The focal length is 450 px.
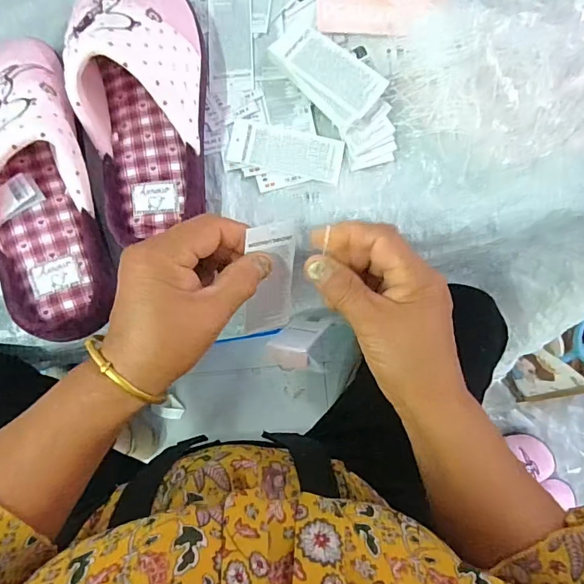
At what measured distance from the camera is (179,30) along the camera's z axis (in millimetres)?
364

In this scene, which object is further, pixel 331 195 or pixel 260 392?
pixel 260 392

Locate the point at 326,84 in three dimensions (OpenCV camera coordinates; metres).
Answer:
(0.028, -0.168, 0.381)

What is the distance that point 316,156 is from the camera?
1.279ft

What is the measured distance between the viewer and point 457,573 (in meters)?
0.23

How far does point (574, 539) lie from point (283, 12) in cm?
46.6

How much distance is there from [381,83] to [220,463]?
326mm

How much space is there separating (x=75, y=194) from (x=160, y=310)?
0.457 ft

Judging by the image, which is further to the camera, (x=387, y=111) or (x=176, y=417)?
(x=176, y=417)

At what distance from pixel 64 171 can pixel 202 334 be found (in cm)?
16.5

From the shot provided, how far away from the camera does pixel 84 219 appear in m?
0.34

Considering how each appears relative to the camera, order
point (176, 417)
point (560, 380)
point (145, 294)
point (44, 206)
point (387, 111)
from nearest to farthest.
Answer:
point (145, 294)
point (44, 206)
point (387, 111)
point (560, 380)
point (176, 417)

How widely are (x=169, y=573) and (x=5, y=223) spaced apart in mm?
278

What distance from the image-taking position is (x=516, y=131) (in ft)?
1.23

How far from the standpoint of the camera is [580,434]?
844 mm

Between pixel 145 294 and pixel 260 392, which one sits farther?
pixel 260 392

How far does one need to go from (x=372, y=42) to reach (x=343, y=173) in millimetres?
123

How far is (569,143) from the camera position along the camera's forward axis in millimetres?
388

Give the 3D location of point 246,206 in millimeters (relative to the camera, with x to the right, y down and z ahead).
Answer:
(-38, -70, 380)

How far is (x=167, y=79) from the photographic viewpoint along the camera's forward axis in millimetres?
339

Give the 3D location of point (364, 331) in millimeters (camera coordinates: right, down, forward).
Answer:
(46, 26, 280)

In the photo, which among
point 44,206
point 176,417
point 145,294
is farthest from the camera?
point 176,417

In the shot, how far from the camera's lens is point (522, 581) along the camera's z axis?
0.27 m
